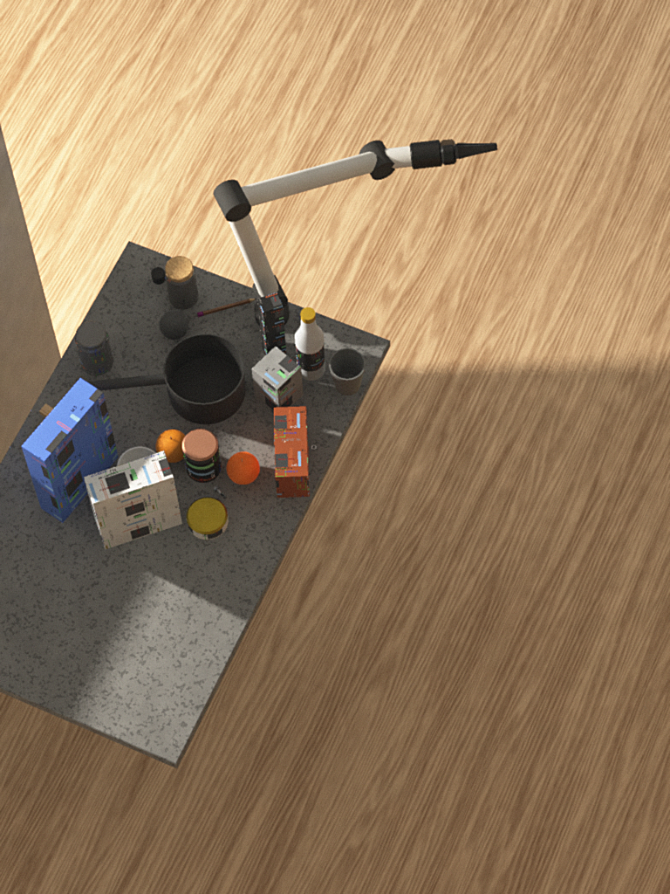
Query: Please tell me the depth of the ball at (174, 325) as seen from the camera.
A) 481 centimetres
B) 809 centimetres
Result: A
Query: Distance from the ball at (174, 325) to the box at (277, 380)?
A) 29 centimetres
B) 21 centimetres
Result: A
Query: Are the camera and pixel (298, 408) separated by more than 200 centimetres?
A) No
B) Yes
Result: B
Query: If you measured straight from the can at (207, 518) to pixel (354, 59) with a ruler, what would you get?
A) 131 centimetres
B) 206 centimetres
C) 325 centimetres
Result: B
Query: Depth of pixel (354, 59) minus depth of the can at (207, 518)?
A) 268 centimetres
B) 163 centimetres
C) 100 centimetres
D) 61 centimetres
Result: B
